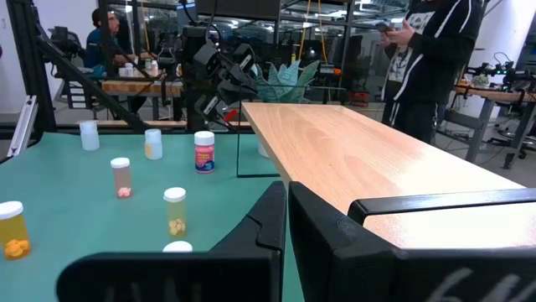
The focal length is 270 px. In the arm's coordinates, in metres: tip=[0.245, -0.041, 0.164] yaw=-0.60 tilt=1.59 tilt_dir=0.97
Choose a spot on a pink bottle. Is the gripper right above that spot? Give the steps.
Pink bottle: at (203, 137)
Going straight down, the gripper lands: below the image
Gap right in the image ~ -0.123 m
Gap up in the image ~ 0.397 m
Image right, in the arm's axes = (cos(yaw), sin(yaw)) = (cos(-0.60), sin(-0.60)) = (0.825, -0.565)
Image up, in the arm's axes = (-sin(yaw), cos(yaw)) = (0.565, 0.825)
Move = gap right * image right + gap up * image up = -0.123 * (0.825, -0.565) + 0.397 * (0.565, 0.825) = (0.123, 0.397) m
New position = tip + move = (0.245, -0.041) + (0.123, 0.397) = (0.368, 0.356) m
Length of the move = sqrt(0.123**2 + 0.397**2) = 0.416 m
Lined up (within 0.02 m)? 0.416 >= 0.02, so no
